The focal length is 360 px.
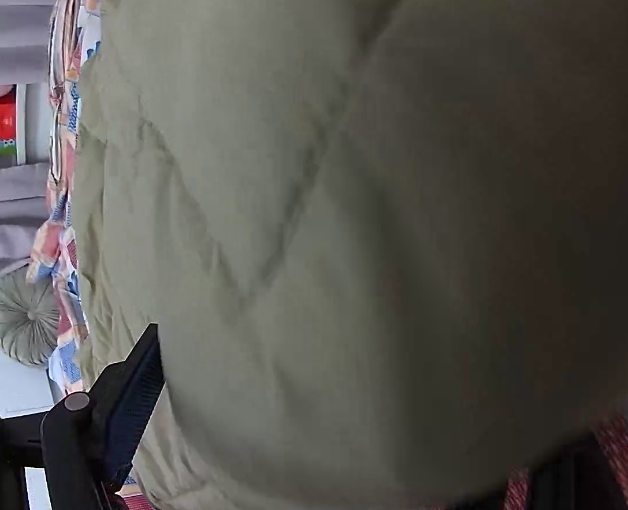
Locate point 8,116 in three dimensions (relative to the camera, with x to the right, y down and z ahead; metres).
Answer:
(-1.018, -0.465, 0.799)

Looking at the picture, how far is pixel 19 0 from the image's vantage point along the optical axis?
1.444 feet

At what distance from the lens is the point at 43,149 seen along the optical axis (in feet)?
3.042

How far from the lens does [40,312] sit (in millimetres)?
914

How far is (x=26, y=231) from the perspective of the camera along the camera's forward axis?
0.909m

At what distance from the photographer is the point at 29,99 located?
2.500 feet

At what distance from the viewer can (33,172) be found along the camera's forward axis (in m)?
0.914

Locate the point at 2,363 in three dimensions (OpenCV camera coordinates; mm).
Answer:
(-1042, 393, 821)

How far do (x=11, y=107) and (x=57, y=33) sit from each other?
577 millimetres

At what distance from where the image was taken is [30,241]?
3.022 feet

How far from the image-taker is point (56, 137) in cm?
59.9

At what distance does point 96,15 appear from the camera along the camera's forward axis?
1.185ft

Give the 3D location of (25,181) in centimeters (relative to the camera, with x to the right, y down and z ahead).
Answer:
(-96.8, -24.1, 89.2)
